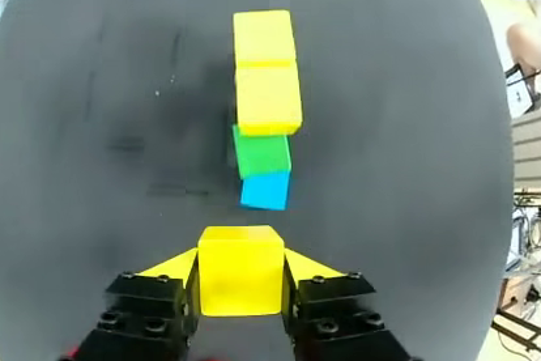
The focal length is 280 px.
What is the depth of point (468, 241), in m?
0.195
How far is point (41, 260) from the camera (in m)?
0.213
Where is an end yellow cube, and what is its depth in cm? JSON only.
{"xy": [269, 106], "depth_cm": 12.9}
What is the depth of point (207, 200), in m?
0.214
